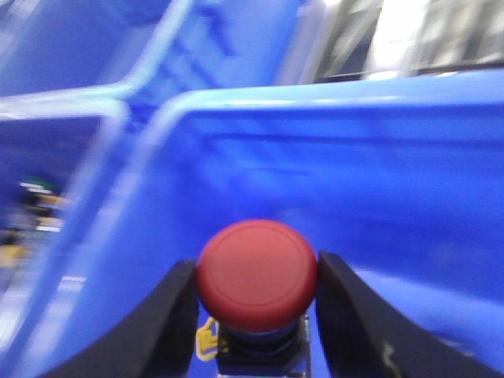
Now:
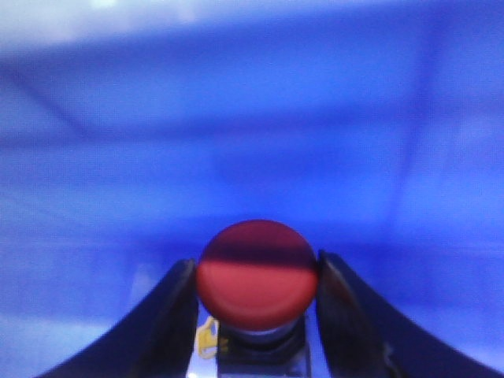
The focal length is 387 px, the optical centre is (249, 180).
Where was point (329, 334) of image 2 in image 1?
on the gripper
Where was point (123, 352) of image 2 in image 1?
on the gripper
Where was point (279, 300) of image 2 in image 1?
moved
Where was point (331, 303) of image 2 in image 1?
on the gripper
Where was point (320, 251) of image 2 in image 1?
on the gripper
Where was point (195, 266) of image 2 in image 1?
on the gripper
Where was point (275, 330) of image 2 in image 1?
moved
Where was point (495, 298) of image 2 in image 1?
out of view
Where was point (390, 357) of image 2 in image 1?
on the gripper
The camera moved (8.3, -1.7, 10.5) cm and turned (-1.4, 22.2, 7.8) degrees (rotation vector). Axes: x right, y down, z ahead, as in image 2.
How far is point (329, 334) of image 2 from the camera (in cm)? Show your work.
In image 1: it moves with the camera, so can't triangulate
Depth ≈ 9.9 cm
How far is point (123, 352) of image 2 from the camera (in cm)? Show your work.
In image 1: it moves with the camera, so can't triangulate
Depth ≈ 7.0 cm
